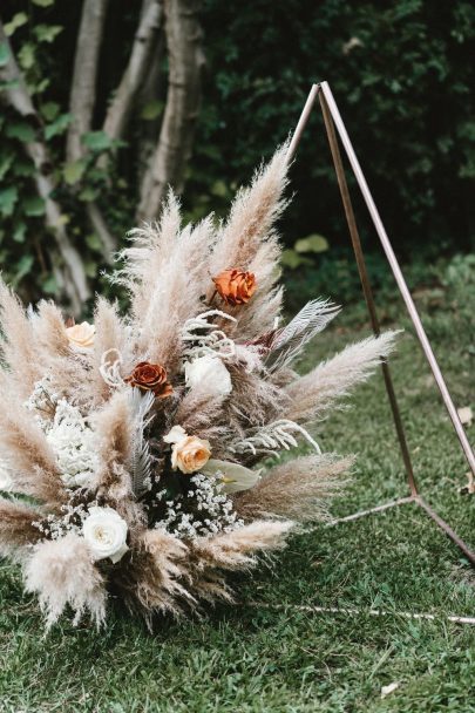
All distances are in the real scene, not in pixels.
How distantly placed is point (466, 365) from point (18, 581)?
2881 millimetres

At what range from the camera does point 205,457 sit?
2.03 meters

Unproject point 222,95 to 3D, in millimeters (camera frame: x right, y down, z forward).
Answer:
(-114, -1946, 6109)

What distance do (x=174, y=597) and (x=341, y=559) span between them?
0.61m

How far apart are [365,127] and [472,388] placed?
2667mm

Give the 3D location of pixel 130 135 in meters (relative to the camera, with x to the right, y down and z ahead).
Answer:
(-0.73, -1.52, 5.64)

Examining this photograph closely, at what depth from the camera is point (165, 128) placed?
4.86 m

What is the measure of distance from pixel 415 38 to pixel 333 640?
196 inches

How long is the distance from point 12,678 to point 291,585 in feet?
2.61

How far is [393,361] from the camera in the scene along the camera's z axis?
15.9 ft

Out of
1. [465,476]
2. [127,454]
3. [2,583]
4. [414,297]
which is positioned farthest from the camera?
[414,297]

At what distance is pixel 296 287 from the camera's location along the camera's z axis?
620cm

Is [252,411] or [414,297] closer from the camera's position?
[252,411]

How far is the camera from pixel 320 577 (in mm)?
2400

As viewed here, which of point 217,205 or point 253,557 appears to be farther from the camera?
point 217,205

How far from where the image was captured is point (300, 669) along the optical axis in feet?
6.57

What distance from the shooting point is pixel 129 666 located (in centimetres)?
204

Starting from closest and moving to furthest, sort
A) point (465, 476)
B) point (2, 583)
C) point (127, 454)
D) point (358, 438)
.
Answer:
point (127, 454), point (2, 583), point (465, 476), point (358, 438)

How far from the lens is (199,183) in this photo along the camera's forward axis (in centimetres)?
606

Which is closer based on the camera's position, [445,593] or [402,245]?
[445,593]

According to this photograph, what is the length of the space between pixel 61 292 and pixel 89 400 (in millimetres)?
3339

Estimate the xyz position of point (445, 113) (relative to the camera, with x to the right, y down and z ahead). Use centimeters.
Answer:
(158, -185, 623)

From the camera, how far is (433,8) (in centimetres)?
604
